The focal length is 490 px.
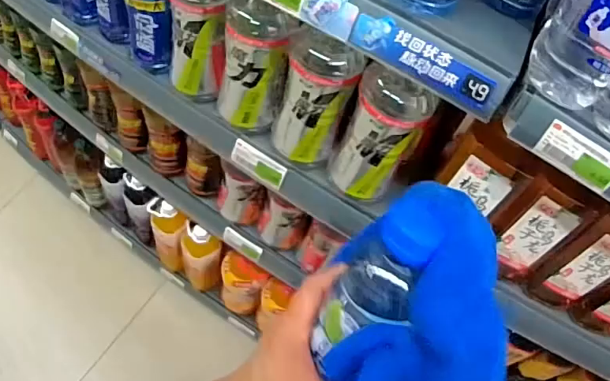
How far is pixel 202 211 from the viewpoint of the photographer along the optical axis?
935 millimetres

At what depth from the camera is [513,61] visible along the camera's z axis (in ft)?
1.221

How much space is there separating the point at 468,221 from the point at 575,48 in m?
0.171

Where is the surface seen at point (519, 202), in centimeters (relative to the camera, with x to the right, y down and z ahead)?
(24.0, 1.9, 50.8)

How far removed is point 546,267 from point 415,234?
1.246ft

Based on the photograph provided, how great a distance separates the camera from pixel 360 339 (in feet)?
0.872

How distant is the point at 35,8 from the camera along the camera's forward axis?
72.4 centimetres

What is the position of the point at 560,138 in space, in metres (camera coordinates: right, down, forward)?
(0.215, -0.037, 0.366)

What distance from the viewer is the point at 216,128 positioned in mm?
661

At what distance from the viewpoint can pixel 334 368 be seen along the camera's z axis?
0.273 metres

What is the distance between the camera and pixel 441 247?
259 mm

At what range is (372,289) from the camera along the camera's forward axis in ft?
0.941

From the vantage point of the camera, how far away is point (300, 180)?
64.7 cm

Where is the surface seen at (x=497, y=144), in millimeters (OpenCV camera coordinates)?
(196, -43, 466)
